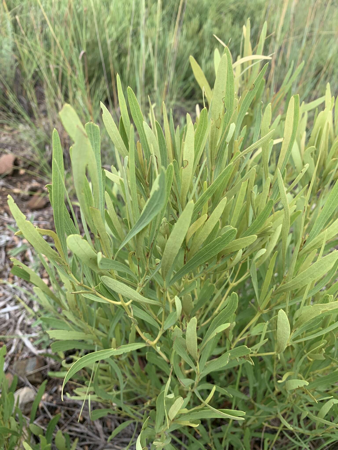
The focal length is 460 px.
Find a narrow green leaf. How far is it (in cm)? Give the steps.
Pixel: (148, 209)
Endpoints: (116, 256), (163, 172)
Apparent size = √((163 - 116)² + (256 - 172)²) = 96 px
Physical size ≈ 6.7 cm
Depth = focal length · physical size / apparent size = 460 · 6.7 / 96 = 32.1 cm
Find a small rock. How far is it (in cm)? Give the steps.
Pixel: (29, 369)
Endpoints: (9, 366), (40, 371)
Apparent size = √((40 - 9)² + (371 - 366)²) = 31 px
Physical size ≈ 5.0 cm
Depth = focal length · physical size / apparent size = 460 · 5.0 / 31 = 74.2 cm
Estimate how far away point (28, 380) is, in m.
0.719
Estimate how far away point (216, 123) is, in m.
0.410
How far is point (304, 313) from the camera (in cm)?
40.2
